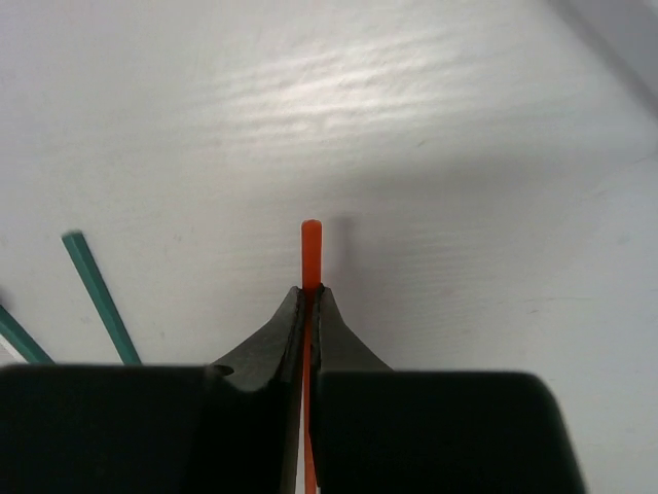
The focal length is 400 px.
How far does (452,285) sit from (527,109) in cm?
8.2

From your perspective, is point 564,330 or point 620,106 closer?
point 620,106

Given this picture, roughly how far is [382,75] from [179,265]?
127mm

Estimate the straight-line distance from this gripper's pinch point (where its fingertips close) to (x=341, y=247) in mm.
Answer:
44

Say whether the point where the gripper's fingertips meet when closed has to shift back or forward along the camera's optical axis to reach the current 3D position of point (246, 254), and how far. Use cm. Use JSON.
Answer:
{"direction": "forward", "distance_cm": 4.2}

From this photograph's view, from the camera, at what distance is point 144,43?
171mm

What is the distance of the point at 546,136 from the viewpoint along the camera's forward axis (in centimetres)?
16.8

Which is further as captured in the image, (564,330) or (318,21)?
(564,330)

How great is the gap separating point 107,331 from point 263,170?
11.9 centimetres

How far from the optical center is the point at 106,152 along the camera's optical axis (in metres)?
0.184

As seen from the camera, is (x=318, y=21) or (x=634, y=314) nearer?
(x=318, y=21)

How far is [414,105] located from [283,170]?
63 millimetres

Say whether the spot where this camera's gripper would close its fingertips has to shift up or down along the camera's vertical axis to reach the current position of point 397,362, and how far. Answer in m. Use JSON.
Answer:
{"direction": "down", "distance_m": 0.038}

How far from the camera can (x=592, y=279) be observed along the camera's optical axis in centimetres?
18.1

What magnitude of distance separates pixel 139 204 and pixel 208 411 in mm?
175

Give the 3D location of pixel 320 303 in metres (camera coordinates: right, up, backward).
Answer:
(-0.003, -0.016, -0.128)

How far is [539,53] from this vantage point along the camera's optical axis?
160 millimetres

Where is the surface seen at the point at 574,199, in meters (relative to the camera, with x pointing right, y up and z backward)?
(0.106, 0.023, -0.173)

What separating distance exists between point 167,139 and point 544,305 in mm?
189

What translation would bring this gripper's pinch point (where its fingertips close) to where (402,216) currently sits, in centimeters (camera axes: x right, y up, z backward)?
(3.9, 3.3, -3.2)

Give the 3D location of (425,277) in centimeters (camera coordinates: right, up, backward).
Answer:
(4.4, -1.1, -18.7)

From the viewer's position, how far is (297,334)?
4.05 inches

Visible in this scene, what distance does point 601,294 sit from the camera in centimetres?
18.3

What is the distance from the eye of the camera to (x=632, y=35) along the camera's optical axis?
150 millimetres

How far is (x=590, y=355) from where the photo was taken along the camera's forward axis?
190 millimetres
